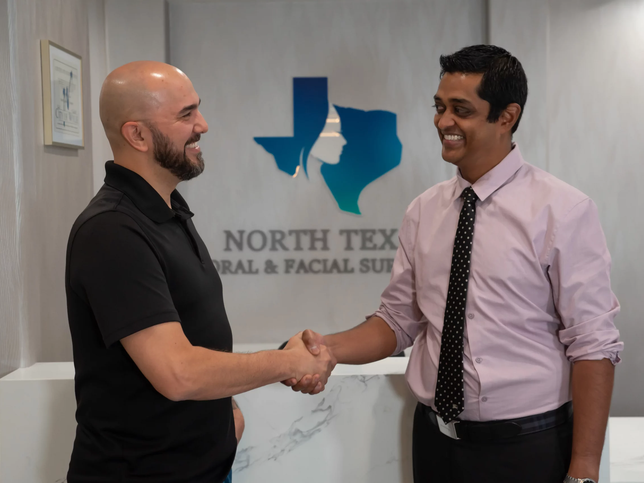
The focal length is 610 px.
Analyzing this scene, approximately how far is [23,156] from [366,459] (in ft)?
5.51

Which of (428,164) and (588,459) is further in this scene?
(428,164)

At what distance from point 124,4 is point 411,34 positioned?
6.07 ft

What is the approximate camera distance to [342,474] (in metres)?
1.92

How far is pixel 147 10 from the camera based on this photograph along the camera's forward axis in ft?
12.7

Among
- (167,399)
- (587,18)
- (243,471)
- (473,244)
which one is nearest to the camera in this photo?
(167,399)

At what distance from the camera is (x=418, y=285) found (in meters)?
1.67

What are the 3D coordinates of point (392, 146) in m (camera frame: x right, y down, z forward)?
(0.47, -0.63, 4.03)

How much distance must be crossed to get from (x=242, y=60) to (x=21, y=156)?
2.02 m

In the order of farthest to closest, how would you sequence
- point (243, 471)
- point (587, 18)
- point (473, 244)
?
1. point (587, 18)
2. point (243, 471)
3. point (473, 244)

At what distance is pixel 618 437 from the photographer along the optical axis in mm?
2747

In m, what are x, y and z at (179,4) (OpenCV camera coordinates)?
(-0.94, -1.57, 4.01)

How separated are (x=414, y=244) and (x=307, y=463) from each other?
78 centimetres

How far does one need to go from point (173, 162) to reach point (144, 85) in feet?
0.61

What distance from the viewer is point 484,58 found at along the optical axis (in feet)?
5.06

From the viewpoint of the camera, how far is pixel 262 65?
4021 millimetres

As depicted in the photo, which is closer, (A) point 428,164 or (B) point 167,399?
(B) point 167,399

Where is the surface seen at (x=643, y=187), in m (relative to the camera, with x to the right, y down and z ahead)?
(2.13, -0.36, 4.04)

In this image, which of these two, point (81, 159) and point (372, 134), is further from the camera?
point (372, 134)

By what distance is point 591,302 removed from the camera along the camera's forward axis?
4.62 feet

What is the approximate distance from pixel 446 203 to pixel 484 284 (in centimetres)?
27

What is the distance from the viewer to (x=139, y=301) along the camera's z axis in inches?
46.0

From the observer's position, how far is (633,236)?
13.4ft
